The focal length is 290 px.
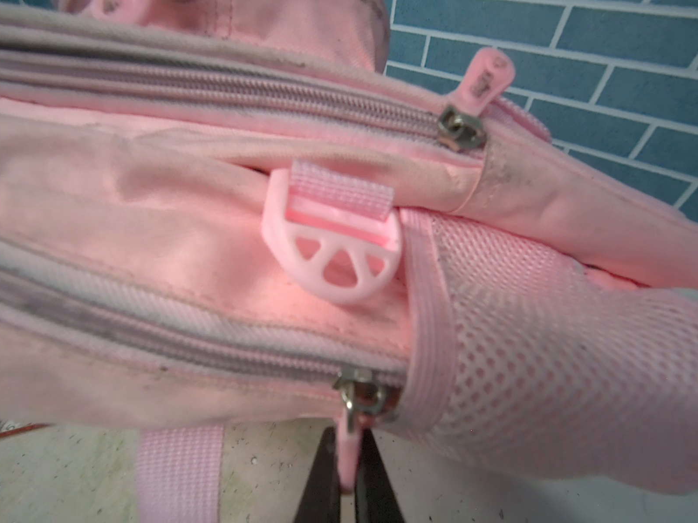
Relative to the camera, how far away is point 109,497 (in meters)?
0.180

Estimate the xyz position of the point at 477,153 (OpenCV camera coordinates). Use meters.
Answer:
(0.039, -0.030, 0.091)

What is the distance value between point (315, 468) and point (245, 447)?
171mm

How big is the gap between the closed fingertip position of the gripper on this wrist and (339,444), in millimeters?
22

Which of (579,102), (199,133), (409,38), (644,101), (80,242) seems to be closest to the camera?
(80,242)

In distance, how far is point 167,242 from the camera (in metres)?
0.076

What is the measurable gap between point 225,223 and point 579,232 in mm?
115

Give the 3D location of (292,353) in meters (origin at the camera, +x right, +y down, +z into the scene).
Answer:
(-0.015, 0.023, 0.077)

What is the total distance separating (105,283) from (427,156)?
92 mm

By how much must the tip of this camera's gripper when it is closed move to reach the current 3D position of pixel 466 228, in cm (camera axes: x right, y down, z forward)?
(4.1, -6.4, 0.6)

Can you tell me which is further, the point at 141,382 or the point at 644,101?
the point at 644,101

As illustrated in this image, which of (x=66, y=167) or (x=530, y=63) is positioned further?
(x=530, y=63)

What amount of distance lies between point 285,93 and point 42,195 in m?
0.069

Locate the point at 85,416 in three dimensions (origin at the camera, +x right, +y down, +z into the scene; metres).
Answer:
(-0.069, 0.038, 0.074)

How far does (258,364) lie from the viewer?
7.6 cm

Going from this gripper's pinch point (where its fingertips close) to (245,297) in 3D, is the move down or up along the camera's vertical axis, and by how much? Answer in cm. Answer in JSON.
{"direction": "up", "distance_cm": 4.5}

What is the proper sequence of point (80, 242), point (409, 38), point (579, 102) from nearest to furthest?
point (80, 242) → point (579, 102) → point (409, 38)

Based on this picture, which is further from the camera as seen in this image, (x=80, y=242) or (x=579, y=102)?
(x=579, y=102)

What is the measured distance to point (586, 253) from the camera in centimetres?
10.8

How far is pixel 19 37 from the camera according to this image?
0.279 ft

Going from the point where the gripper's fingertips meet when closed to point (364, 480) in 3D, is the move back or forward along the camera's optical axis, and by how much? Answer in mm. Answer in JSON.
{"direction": "back", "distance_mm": 24}

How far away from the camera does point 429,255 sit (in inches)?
3.59

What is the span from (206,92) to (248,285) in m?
0.058

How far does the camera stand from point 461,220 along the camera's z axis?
0.100 meters

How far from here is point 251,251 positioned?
0.082m

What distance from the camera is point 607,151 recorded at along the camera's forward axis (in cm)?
35.7
